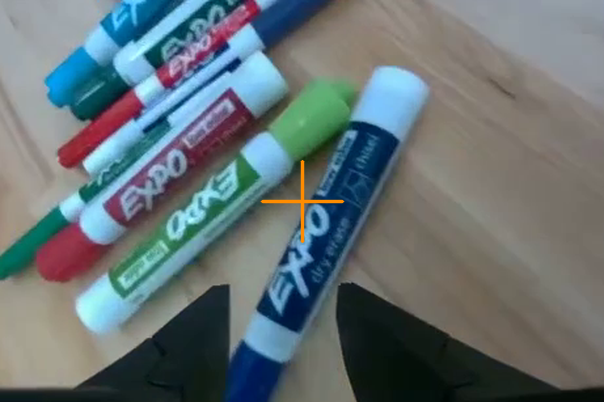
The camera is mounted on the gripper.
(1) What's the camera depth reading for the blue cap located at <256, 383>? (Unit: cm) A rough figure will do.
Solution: 13 centimetres
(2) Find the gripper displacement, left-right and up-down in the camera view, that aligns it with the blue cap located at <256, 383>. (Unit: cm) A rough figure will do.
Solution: left by 1 centimetre, down by 3 centimetres
